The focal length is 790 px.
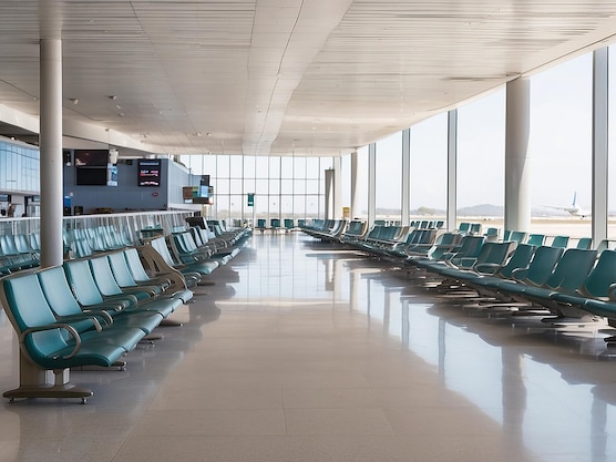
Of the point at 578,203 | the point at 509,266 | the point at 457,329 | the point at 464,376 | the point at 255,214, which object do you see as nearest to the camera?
the point at 464,376

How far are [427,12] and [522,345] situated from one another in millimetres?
5066

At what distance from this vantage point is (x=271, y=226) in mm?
44222

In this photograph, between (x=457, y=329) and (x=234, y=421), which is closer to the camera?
(x=234, y=421)

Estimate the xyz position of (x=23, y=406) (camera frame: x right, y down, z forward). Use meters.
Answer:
(-1.62, 1.00, 4.47)

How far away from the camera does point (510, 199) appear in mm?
15719

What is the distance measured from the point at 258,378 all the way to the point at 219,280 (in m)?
7.55

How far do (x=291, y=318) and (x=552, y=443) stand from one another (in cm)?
477

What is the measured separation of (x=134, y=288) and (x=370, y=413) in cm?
337

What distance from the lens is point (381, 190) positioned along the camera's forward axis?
40.8 meters

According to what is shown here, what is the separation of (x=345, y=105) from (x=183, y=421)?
1631 cm

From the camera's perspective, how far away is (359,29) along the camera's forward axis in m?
11.2

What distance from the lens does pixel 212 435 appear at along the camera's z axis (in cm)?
394

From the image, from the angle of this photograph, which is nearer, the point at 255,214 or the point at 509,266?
the point at 509,266

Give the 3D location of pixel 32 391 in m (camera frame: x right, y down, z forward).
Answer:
(-1.60, 0.94, 4.56)

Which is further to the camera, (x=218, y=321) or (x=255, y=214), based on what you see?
(x=255, y=214)

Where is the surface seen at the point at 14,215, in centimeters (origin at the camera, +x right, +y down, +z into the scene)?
(-882, -47, 2356)

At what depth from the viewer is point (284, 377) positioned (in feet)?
17.7

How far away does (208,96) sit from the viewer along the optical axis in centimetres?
1756

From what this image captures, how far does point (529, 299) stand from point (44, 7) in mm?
6535

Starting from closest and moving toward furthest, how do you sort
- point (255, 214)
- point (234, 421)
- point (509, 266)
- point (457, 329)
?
1. point (234, 421)
2. point (457, 329)
3. point (509, 266)
4. point (255, 214)

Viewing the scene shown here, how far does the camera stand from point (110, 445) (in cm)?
374

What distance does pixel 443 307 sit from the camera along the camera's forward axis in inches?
373
